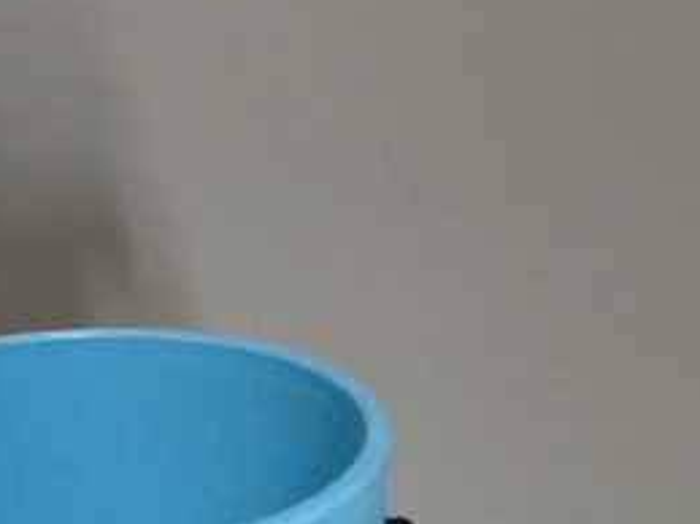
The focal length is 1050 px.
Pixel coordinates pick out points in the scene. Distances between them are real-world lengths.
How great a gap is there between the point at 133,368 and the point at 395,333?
9.5 cm

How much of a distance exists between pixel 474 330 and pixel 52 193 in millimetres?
104

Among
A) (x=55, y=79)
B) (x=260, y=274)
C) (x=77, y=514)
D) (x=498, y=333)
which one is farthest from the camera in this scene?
(x=498, y=333)

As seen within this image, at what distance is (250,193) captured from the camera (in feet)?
0.769

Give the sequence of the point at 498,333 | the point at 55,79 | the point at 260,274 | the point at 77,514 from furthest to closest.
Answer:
the point at 498,333, the point at 260,274, the point at 55,79, the point at 77,514

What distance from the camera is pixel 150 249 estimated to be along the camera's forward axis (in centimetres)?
22.7

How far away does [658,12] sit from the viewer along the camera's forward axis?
0.270 meters

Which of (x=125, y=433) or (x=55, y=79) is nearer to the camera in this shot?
(x=125, y=433)

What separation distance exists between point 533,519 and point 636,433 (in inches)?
1.34

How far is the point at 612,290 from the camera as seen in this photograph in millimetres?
270

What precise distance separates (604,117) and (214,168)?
3.90 inches

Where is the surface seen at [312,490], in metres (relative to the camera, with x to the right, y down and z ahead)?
(-0.006, 0.034, 0.159)

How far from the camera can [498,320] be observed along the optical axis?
0.851 ft

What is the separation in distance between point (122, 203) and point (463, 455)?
0.329 feet

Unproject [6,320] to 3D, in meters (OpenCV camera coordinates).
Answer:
(-0.073, 0.013, 0.215)

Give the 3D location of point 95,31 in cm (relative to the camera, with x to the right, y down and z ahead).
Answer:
(-5.5, -5.0, 21.8)

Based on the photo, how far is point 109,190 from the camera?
0.222 m

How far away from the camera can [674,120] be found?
0.275 meters

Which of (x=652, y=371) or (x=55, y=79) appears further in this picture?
(x=652, y=371)

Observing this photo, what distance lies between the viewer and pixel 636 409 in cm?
27.5

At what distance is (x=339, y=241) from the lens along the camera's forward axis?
243 millimetres

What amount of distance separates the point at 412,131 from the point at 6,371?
0.121m

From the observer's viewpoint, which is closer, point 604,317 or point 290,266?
point 290,266
